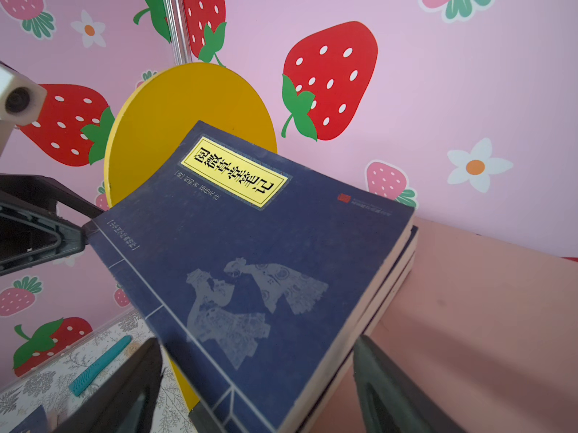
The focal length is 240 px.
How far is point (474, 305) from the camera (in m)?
0.140
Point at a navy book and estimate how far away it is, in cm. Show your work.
Position in the image: (250, 253)
Endpoints: (176, 364), (286, 159)
Span in the image = √((286 − 176)² + (364 − 159)²) = 233 px
True span ≈ 12.6 cm
Distance from the camera = focal length × true span / span in the image = 240 × 12.6 / 233 = 13.0 cm
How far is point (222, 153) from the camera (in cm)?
19.2
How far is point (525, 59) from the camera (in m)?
0.253
